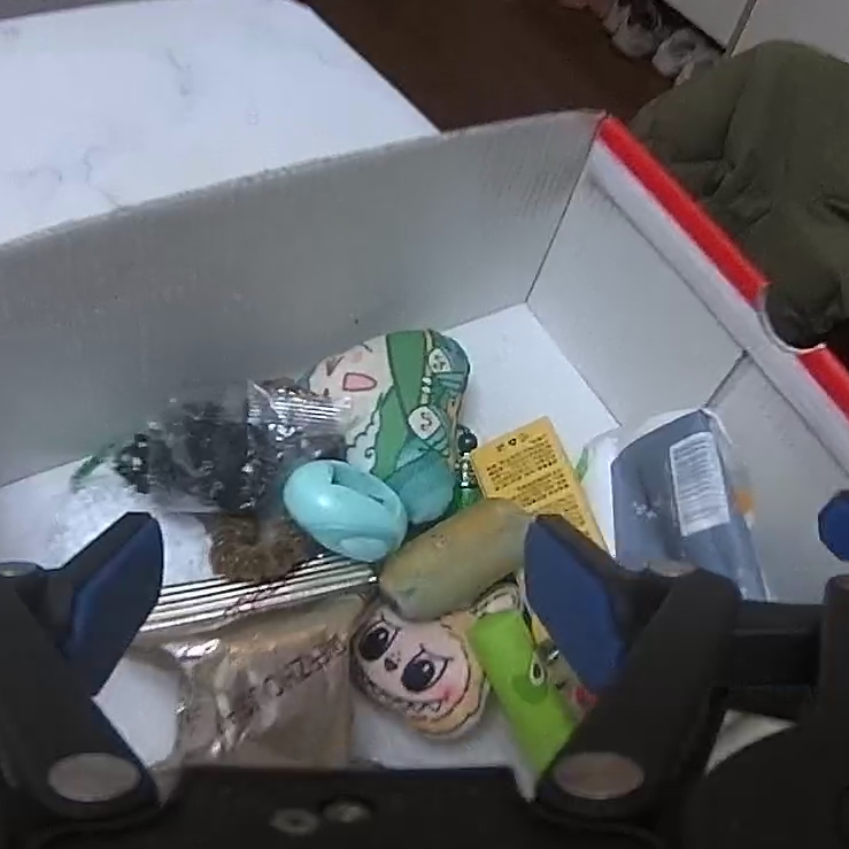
true distance the round face plush @ [415, 670] to the teal round toy @ [339, 503]: 5.6 centimetres
the teal round toy @ [339, 503] depth estimate: 25.1 centimetres
required jaw opening for the teal round toy @ [339, 503]: 4.0 centimetres
the round face plush @ [415, 670] depth value: 24.2 centimetres
